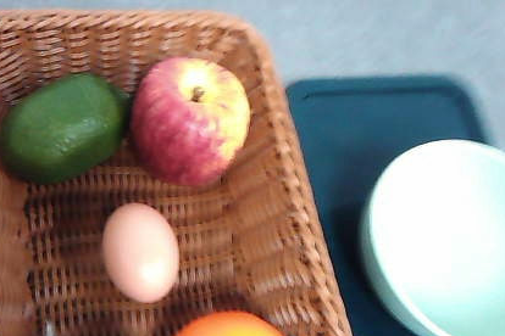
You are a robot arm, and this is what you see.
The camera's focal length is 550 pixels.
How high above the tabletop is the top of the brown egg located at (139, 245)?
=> ~50 mm.
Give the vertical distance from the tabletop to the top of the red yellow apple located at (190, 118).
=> ~83 mm.
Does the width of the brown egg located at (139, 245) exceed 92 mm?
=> No.
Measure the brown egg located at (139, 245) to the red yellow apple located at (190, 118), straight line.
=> ~76 mm.
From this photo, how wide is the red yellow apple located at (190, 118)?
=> ~67 mm.
